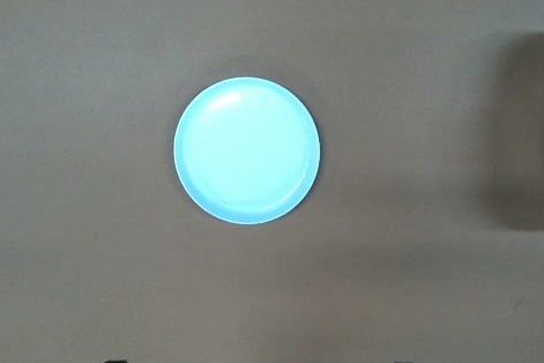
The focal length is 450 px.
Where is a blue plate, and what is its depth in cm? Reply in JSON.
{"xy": [247, 153], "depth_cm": 58.4}
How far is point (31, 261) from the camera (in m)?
0.612
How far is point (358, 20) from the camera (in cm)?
55.5
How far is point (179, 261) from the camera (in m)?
0.616
